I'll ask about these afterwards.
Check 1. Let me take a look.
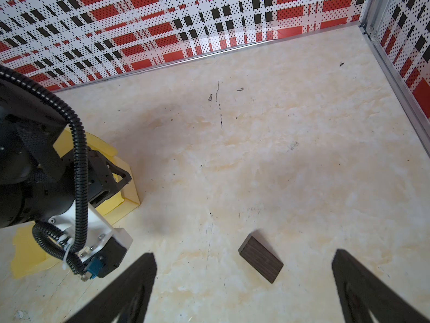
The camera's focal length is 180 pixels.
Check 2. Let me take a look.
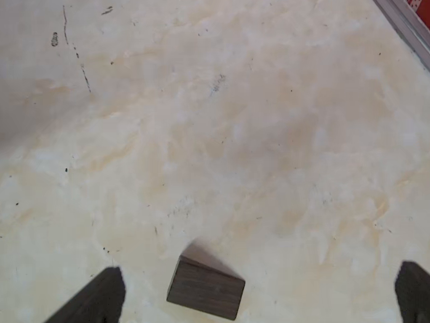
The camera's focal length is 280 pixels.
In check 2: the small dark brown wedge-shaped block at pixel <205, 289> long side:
6.0 cm.
